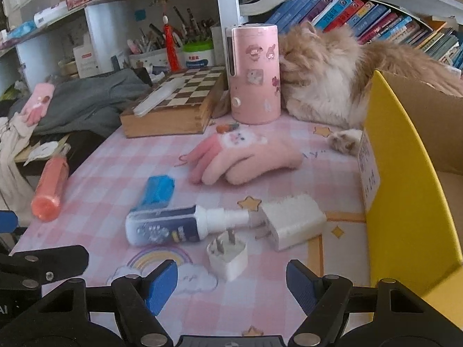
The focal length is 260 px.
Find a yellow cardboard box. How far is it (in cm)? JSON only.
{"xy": [409, 197], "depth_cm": 13.6}
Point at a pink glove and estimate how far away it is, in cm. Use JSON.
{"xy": [245, 158], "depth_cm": 28.7}
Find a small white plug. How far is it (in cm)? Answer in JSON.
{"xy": [228, 254], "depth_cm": 20.0}
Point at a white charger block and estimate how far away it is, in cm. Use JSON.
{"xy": [291, 221], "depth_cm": 22.1}
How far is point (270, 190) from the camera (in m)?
0.291
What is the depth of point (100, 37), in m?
0.585
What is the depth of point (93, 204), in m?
0.304
